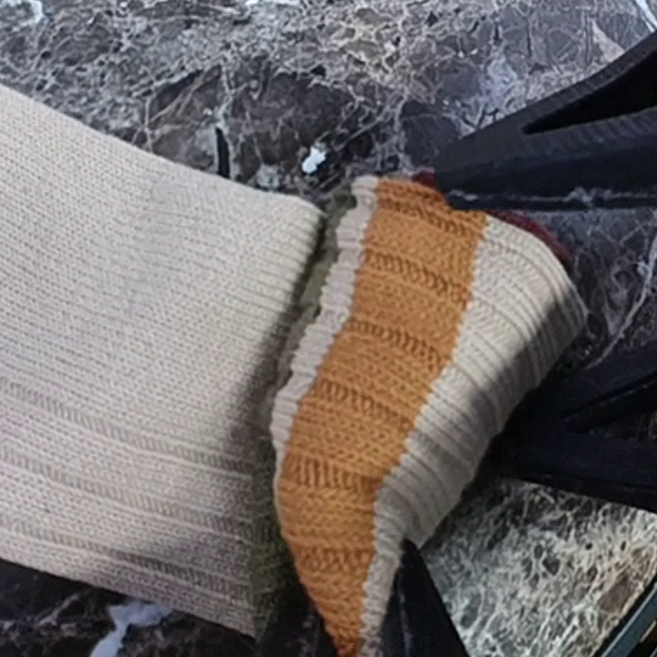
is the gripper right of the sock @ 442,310 no
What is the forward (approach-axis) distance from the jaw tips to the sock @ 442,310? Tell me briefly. The approach depth from the fingertips to the sock @ 442,310 is about 1.8 centimetres.
